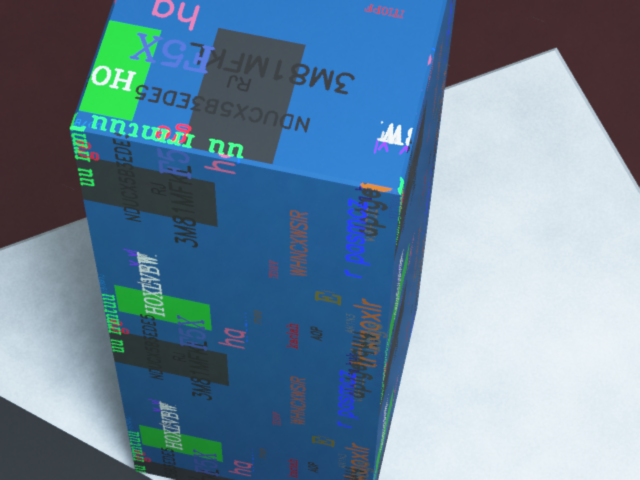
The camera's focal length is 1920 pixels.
range to the spot at (439, 346): 615 millimeters
range to the spot at (122, 38): 428 millimeters
range to the spot at (86, 134): 417 millimeters
range to the spot at (328, 369): 494 millimeters
